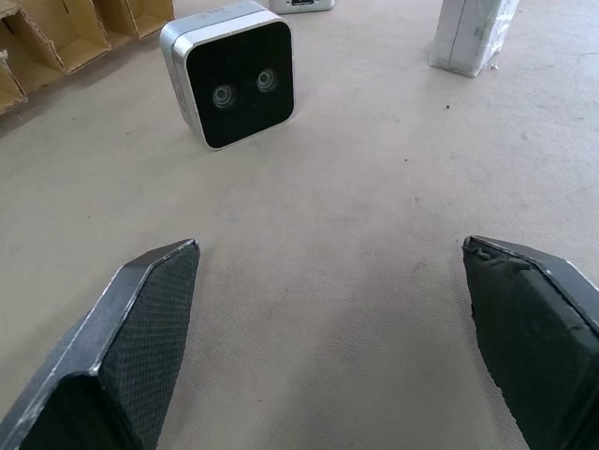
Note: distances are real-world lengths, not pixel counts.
point [514, 203]–point [343, 403] distance - 8.6 cm
lens-to-point [302, 166] distance - 13.9 cm
camera depth of point [503, 56] - 18.7 cm
point [514, 203] z-depth - 12.1 cm
